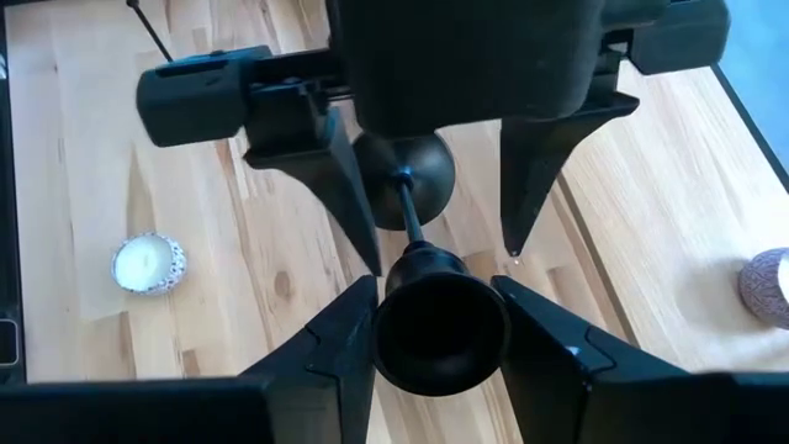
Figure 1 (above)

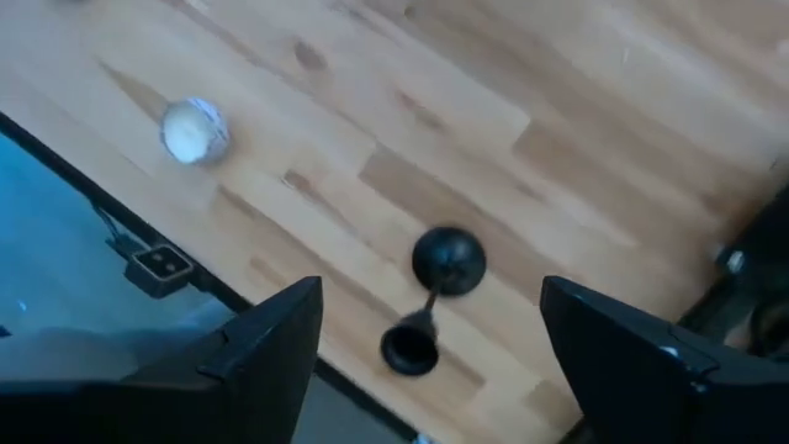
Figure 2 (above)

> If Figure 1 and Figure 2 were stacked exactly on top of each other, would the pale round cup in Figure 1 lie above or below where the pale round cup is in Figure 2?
below
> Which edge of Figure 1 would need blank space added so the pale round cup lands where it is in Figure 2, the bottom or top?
bottom
